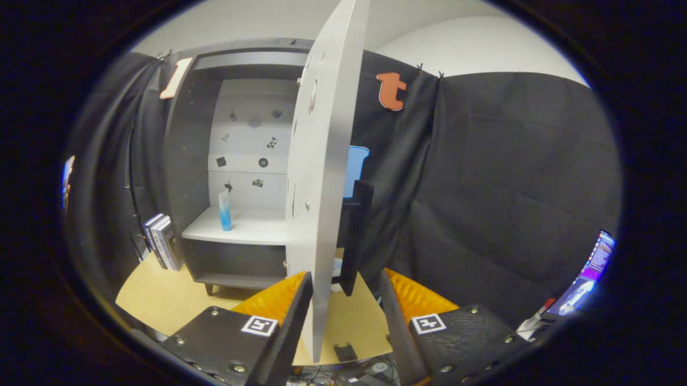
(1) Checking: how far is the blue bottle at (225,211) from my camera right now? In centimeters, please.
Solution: 47.6 cm
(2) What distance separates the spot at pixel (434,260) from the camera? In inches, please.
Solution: 30.9 in
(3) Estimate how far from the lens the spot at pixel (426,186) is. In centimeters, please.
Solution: 91.3 cm
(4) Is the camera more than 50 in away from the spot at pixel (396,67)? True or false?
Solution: false
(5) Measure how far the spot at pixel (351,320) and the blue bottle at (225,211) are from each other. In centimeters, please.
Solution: 58.4 cm
